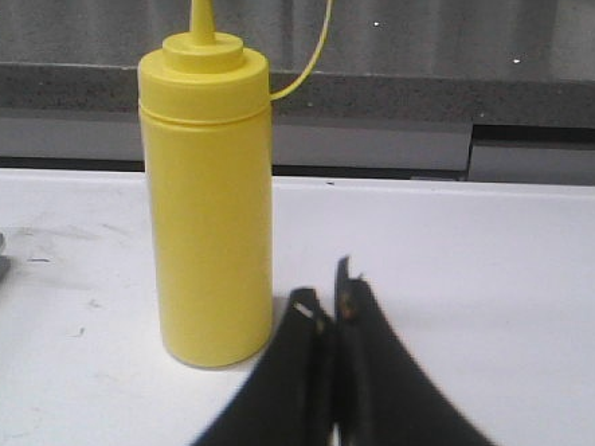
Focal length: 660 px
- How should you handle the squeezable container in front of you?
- Grip it gently around the body and keep it upright, so that you don't squeeze anything out of the nozzle.
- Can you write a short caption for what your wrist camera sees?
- A yellow squeeze bottle stands on a white surface in front of a robot's dark gripper.
- tool tip to the seasoning bottle @ [210, 211], distance please
Measure in millimeters.
- About 205 mm straight-line.
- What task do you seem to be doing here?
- Probably reaching for the yellow bottle
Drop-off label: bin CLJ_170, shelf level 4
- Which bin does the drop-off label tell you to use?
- Bin CLJ_170
